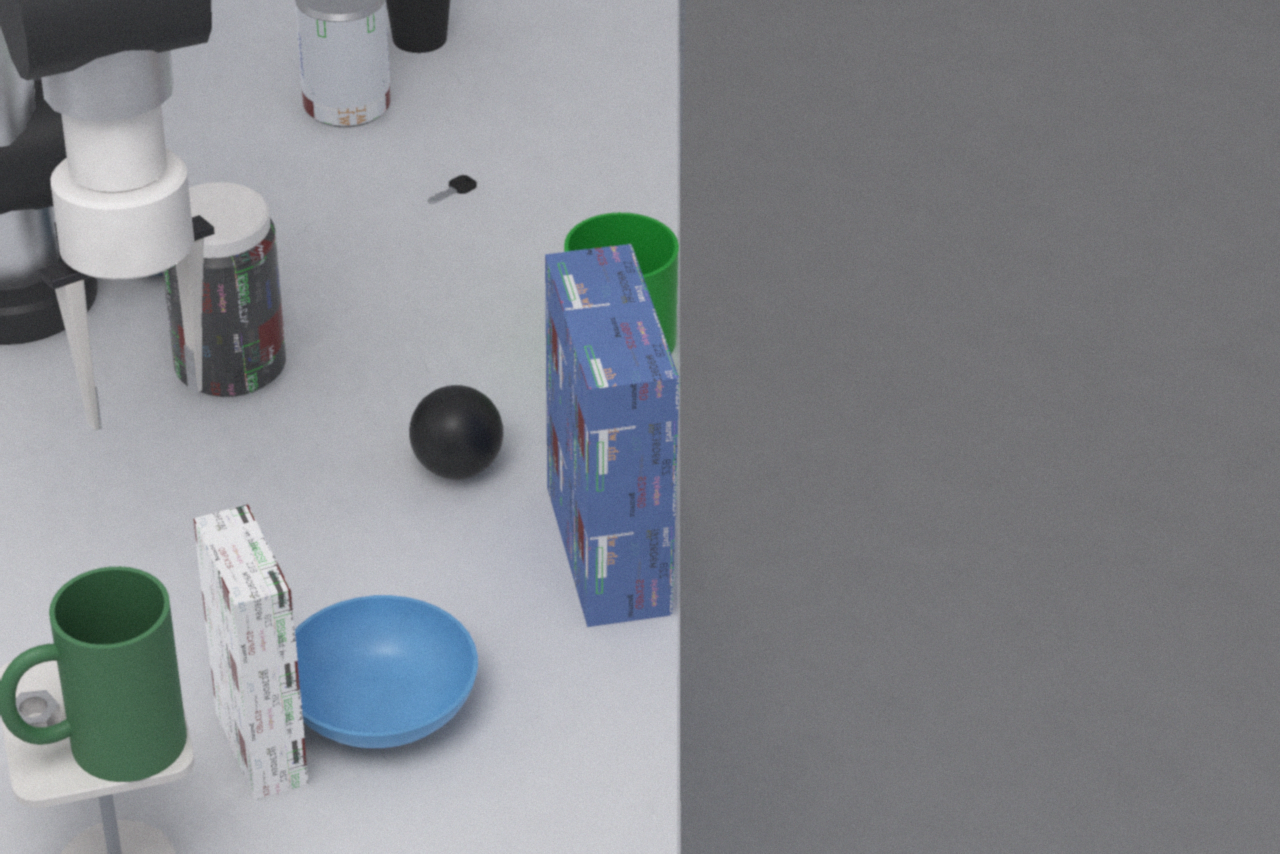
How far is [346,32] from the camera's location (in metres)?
2.28

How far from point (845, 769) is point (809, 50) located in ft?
4.51

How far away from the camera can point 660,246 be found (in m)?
2.10

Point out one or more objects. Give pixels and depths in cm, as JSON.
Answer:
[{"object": "key", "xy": [455, 186], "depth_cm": 227.2}]

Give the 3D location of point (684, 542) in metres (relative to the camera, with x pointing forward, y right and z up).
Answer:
(3.126, 0.050, -0.129)

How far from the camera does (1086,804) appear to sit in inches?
111.47

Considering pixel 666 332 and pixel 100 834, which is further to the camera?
pixel 666 332

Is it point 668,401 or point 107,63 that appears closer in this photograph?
point 107,63

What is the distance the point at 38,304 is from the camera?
6.868 ft

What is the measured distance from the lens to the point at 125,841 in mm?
1720

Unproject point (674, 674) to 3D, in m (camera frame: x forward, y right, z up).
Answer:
(1.850, 0.023, -0.164)

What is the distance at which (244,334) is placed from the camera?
6.648ft

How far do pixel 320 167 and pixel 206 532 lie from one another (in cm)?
66.0

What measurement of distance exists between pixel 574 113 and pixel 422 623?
0.66 m

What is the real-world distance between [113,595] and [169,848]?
215 mm

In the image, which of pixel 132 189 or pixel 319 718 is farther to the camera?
pixel 319 718

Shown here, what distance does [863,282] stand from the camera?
11.498 feet

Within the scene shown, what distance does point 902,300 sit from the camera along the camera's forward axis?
347.7cm
